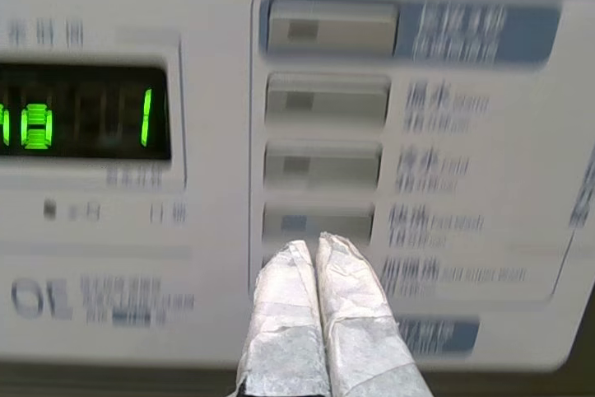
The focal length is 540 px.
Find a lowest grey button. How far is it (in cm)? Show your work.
Pixel: (313, 25)
Edge pixels: (269, 25), (395, 29)
Size in pixels = sqrt((395 - 269)**2 + (29 - 25)**2) = 126 px
Actual size ~ 2.9 cm
Depth = focal length * actual size / size in pixels = 540 * 2.9 / 126 = 12.4 cm
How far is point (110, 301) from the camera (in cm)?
16.0
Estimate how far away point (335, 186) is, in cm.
14.3
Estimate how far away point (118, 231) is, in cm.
14.9
